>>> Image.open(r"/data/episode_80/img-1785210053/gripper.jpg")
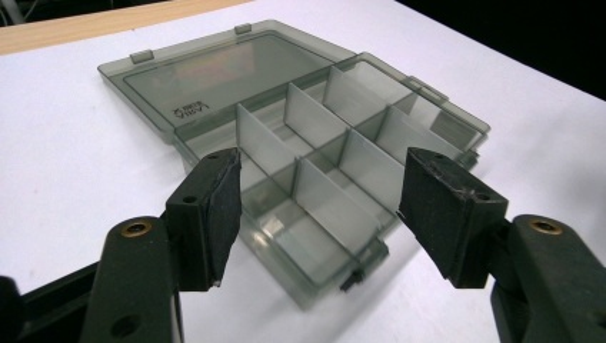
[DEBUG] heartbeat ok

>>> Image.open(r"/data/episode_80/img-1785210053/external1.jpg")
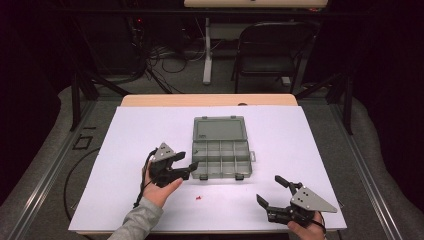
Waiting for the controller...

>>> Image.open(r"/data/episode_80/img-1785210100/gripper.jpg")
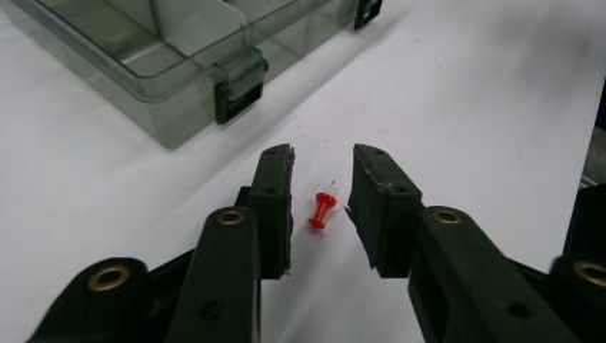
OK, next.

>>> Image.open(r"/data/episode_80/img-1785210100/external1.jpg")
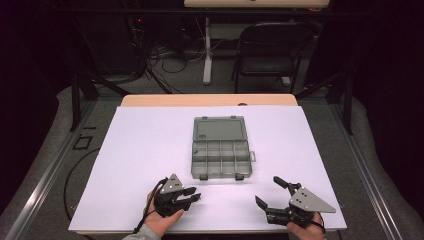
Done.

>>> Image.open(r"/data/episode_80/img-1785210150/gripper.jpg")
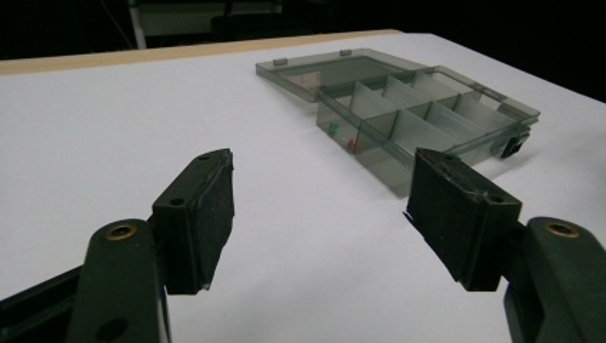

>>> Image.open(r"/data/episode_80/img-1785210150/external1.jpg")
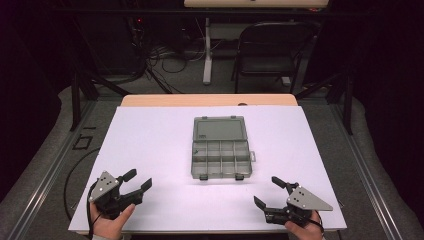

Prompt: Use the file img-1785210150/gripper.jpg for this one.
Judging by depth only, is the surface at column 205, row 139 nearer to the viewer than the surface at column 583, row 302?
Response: No.

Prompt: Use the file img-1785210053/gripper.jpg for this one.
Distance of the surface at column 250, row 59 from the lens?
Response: 322 mm or so.

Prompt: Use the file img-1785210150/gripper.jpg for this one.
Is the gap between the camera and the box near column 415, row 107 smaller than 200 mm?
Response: No.

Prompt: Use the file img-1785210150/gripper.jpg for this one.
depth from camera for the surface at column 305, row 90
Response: It's about 331 mm away.

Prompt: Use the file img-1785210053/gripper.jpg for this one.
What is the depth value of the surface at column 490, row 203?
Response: About 75 mm from the camera.

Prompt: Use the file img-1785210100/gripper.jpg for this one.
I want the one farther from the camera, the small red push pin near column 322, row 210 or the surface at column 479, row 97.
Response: The surface at column 479, row 97 sits farther back.

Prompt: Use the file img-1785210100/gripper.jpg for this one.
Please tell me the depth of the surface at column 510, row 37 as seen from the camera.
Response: The camera is 238 mm from the surface at column 510, row 37.

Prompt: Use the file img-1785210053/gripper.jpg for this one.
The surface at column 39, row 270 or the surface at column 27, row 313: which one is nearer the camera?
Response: The surface at column 27, row 313.

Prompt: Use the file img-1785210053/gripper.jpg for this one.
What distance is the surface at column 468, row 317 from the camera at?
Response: It's about 183 mm away.

